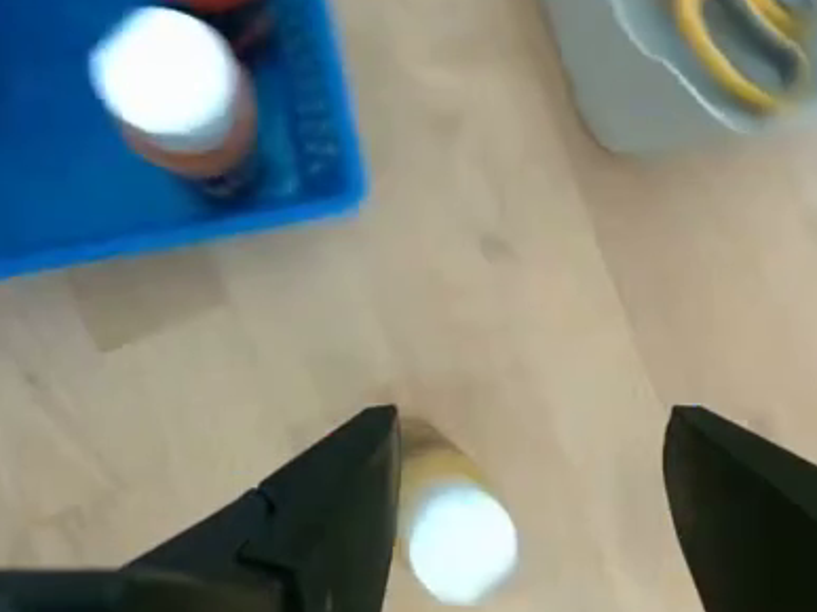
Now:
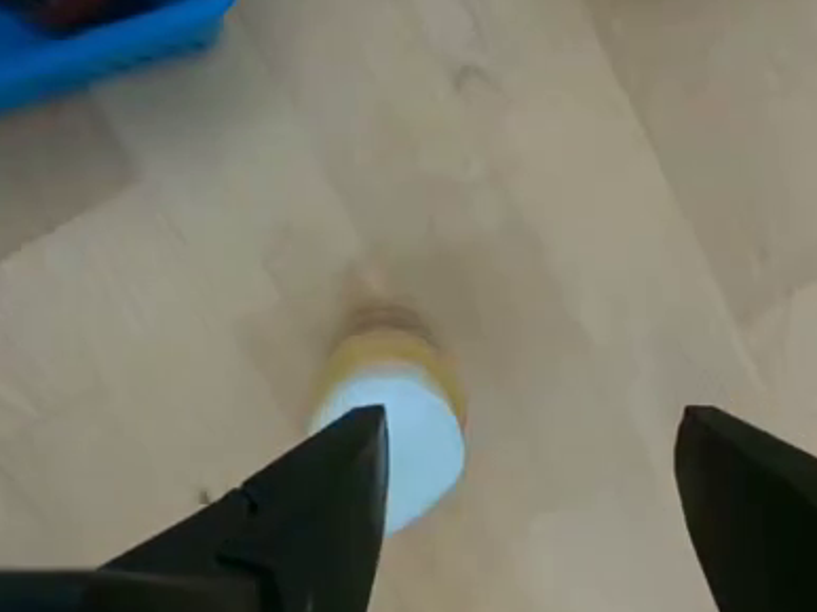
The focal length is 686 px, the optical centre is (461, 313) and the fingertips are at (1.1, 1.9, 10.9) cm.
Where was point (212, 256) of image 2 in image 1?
[276, 371]
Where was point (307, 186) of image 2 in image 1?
[359, 322]
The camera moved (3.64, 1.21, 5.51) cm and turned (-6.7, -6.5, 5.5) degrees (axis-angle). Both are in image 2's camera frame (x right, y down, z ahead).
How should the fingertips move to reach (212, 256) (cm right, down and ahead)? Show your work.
In image 1: (276, 371)
Lens distortion: small
Corrected for the turn = (276, 371) rotated by (6.7, 6.5, -5.5) degrees = (360, 304)
Disparity in x = 360 − 212 = 148 px
Pixels from centre = 360 − 461 = -101 px
Depth = (focal length × move right − pixels from centre × move ahead) / disparity = (686 × 3.64 − (-101) × 5.51) / 148 = (2497.04 − (-556.51)) / 148 = 3053.55 / 148 = 20.6 cm
Right of the camera = (x − centre x) × depth / focal length = (212 − 461) × 20.6 / 686 = -7.5 cm
Down from the camera = (y − centre y) × depth / focal length = (256 − 313) × 20.6 / 686 = -1.7 cm
From the fingertips = (right, down, depth) − fingertips = (-7.5, -1.7, 20.6) − (1.1, 1.9, 10.9) = (-8.6, -3.6, 9.7) cm
Would closing now pinch that exact spot? no
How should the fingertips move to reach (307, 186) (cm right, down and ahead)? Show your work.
In image 1: (359, 322)
Lens distortion: small
Corrected for the turn = (359, 322) rotated by (6.7, 6.5, -5.5) degrees = (435, 248)
Disparity in x = 435 − 307 = 128 px
Pixels from centre = 435 − 461 = -26 px
Depth = (focal length × move right − pixels from centre × move ahead) / disparity = (686 × 3.64 − (-26) × 5.51) / 128 = (2497.04 − (-143.26)) / 128 = 2640.3 / 128 = 20.6 cm
Right of the camera = (x − centre x) × depth / focal length = (307 − 461) × 20.6 / 686 = -4.6 cm
Down from the camera = (y − centre y) × depth / focal length = (186 − 313) × 20.6 / 686 = -3.8 cm
From the fingertips = (right, down, depth) − fingertips = (-4.6, -3.8, 20.6) − (1.1, 1.9, 10.9) = (-5.7, -5.7, 9.7) cm
Would closing now pinch that exact spot? no
